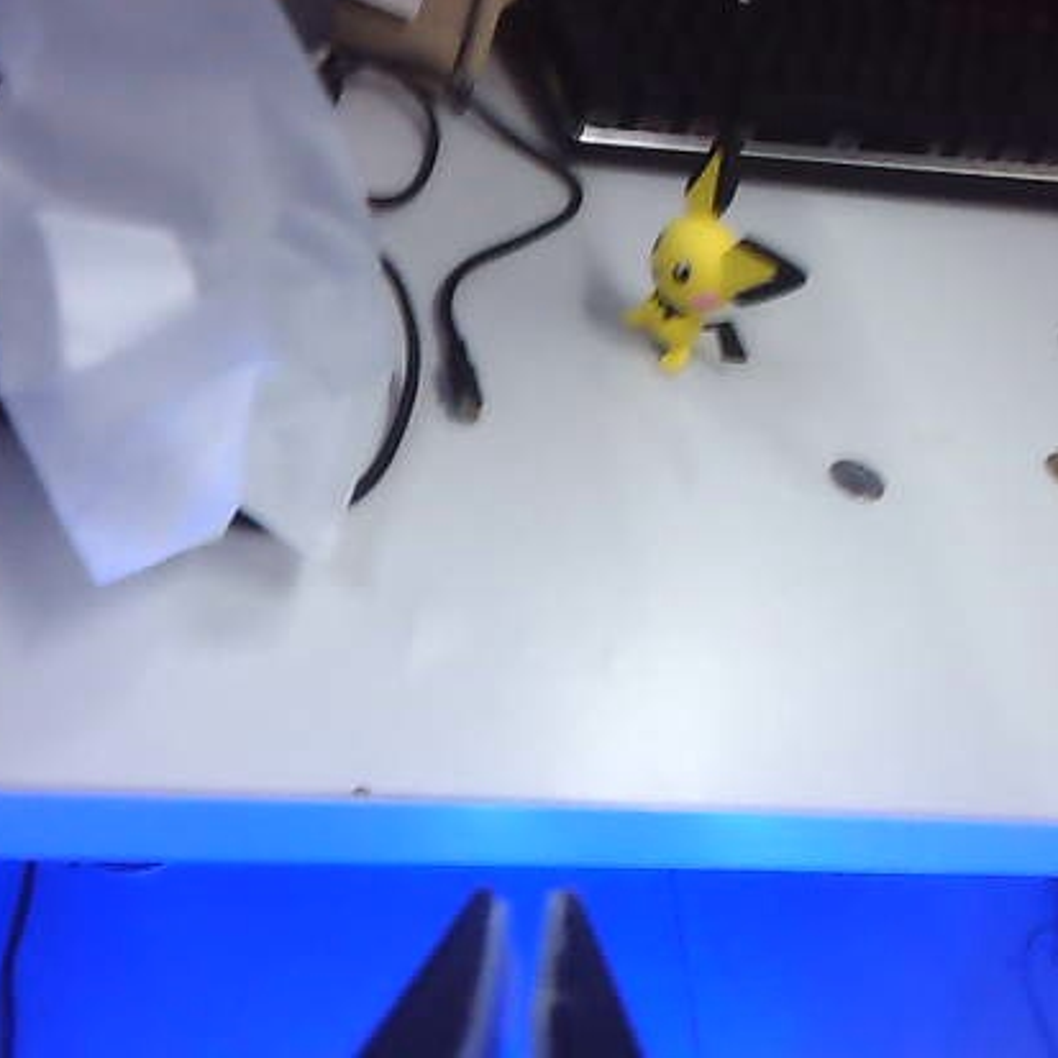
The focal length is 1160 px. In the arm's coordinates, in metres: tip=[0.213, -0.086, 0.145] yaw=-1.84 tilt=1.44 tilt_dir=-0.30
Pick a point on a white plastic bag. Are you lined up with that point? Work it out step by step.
White plastic bag: pixel (160, 242)
Going straight down, the gripper lands: below the image
Gap right in the image ~ -0.110 m
Gap up in the image ~ 0.240 m
Image right, in the arm's axes = (cos(yaw), sin(yaw)) = (cos(-1.84), sin(-1.84)) = (-0.266, -0.964)
Image up, in the arm's axes = (-sin(yaw), cos(yaw)) = (0.964, -0.266)
Move = gap right * image right + gap up * image up = -0.110 * (-0.266, -0.964) + 0.240 * (0.964, -0.266) = (0.261, 0.042) m
New position = tip + move = (0.213, -0.086) + (0.261, 0.042) = (0.474, -0.044) m
Distance to move = sqrt(0.261**2 + 0.042**2) = 0.264 m
Lined up (within 0.02 m)? 0.264 >= 0.02, so no
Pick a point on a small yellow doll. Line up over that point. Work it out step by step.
Small yellow doll: pixel (708, 283)
Going straight down, the gripper lands: below the image
Gap right in the image ~ 0.050 m
Gap up in the image ~ 0.279 m
Image right, in the arm's axes = (cos(yaw), sin(yaw)) = (cos(-1.84), sin(-1.84)) = (-0.266, -0.964)
Image up, in the arm's axes = (-sin(yaw), cos(yaw)) = (0.964, -0.266)
Move = gap right * image right + gap up * image up = 0.050 * (-0.266, -0.964) + 0.279 * (0.964, -0.266) = (0.256, -0.122) m
New position = tip + move = (0.213, -0.086) + (0.256, -0.122) = (0.469, -0.208) m
Distance to move = sqrt(0.256**2 + (-0.122)**2) = 0.284 m
Lined up to begin with (within 0.02 m)? 0.284 >= 0.02, so no
